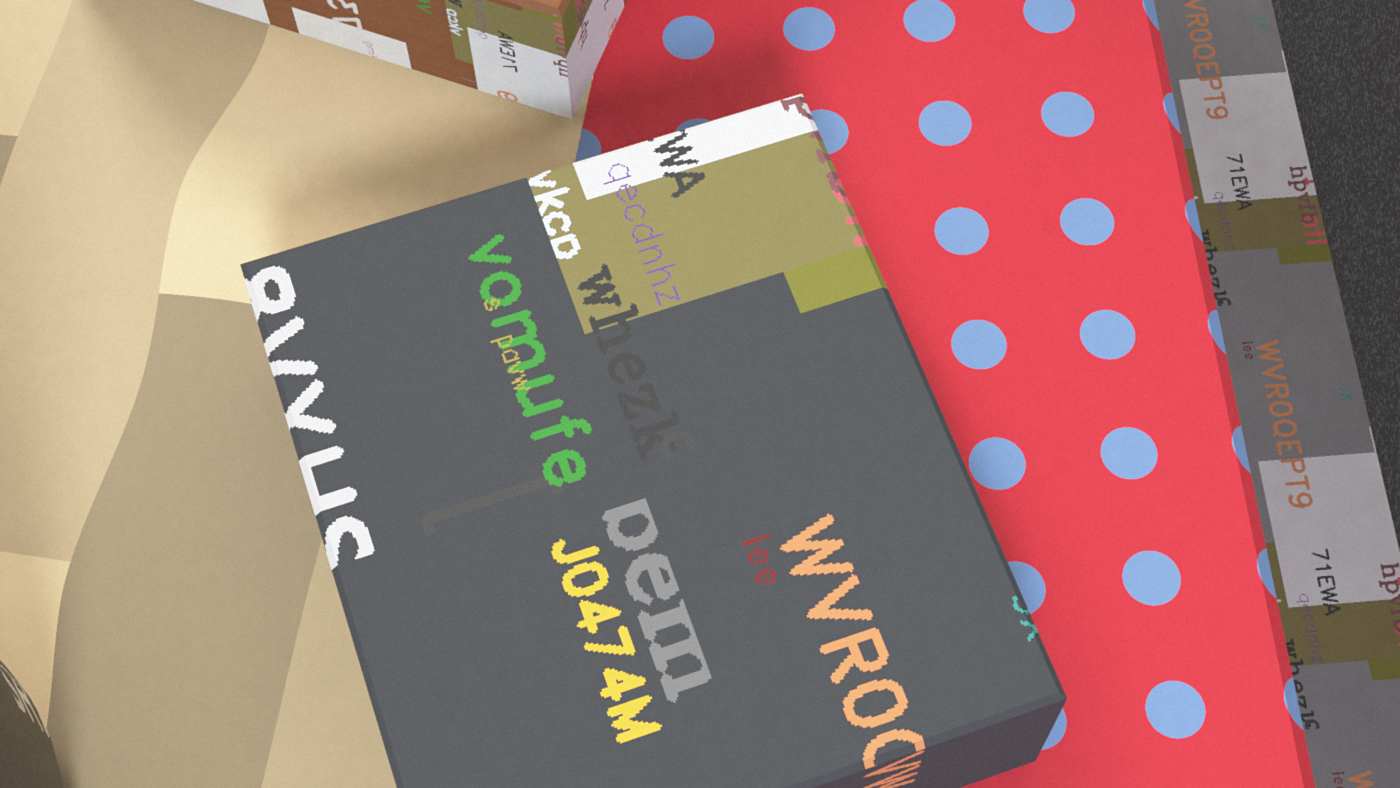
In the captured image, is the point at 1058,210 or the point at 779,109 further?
the point at 1058,210

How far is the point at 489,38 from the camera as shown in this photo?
28.8 cm

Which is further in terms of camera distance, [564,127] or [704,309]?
[564,127]

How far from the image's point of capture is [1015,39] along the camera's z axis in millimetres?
305

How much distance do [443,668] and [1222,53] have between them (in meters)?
1.110

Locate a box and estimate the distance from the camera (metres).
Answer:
(649,484), 0.248 metres

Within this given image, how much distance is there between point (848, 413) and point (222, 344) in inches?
3.41

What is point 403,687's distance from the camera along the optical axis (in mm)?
238

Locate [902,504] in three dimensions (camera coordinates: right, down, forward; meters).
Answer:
(0.023, 0.012, 0.247)

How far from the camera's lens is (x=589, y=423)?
25.1 cm

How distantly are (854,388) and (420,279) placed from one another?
5.3cm

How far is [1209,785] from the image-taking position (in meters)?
0.261

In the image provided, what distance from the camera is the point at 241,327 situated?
28.6cm

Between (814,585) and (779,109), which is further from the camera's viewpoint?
(779,109)

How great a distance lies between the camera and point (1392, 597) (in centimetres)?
113.3

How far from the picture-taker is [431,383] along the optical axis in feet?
0.830

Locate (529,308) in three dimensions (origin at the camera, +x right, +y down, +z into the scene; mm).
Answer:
(-20, -10, 257)

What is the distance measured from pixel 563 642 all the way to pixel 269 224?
0.277ft
